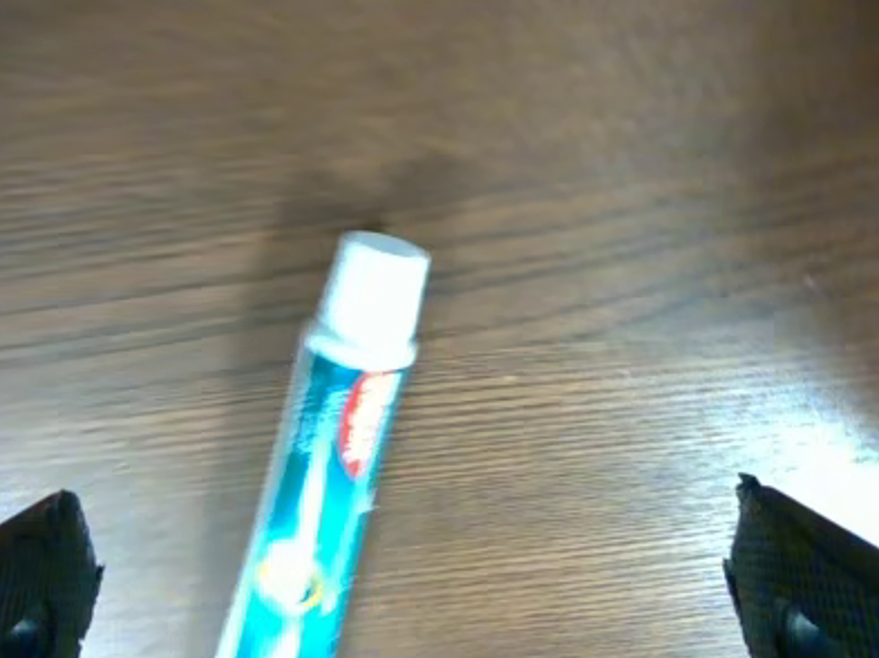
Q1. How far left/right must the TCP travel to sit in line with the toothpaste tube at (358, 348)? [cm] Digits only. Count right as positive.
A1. -1.1

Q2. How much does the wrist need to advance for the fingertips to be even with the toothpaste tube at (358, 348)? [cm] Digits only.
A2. 5.5

